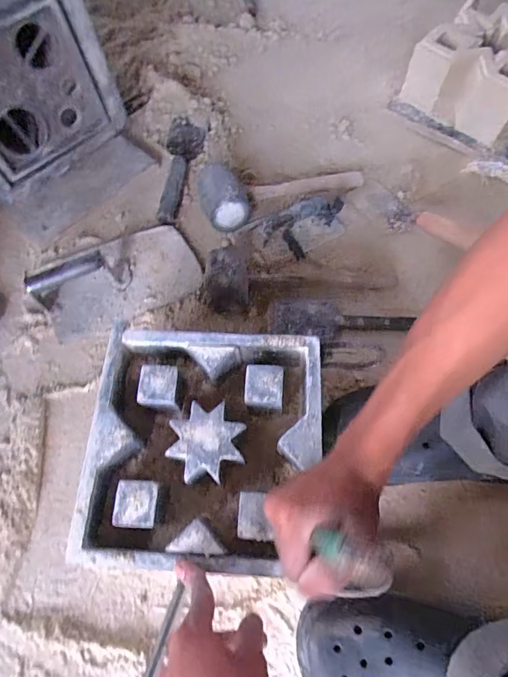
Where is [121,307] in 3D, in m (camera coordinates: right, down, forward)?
(-0.194, -0.046, 0.598)

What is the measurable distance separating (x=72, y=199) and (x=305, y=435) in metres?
0.537

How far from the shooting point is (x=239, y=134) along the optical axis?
0.742 meters

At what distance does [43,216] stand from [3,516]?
432mm

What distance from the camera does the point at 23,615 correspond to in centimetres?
45.5

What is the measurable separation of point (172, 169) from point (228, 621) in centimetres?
65.3

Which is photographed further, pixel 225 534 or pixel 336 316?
pixel 336 316

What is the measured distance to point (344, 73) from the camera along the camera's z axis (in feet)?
2.715

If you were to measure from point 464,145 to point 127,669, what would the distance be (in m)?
0.932

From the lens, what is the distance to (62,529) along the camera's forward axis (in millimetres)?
495

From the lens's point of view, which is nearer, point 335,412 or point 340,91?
point 335,412

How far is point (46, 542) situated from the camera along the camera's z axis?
48.7 centimetres

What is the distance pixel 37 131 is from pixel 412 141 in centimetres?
64.6

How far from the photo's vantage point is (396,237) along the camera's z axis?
69.3cm

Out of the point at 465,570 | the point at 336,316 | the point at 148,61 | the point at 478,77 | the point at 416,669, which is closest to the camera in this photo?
the point at 416,669

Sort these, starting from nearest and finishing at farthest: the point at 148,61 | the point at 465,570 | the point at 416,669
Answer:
the point at 416,669 < the point at 465,570 < the point at 148,61

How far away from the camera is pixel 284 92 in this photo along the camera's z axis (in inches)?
31.07

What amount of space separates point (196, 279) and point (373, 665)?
496 millimetres

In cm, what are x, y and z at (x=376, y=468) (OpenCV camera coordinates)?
(9.2, 9.8, 30.7)

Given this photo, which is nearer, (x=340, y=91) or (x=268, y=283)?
(x=268, y=283)

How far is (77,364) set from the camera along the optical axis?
1.865 ft

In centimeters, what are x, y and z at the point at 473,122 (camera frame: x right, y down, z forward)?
(38.8, -38.2, 72.3)

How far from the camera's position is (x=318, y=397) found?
1.360 ft
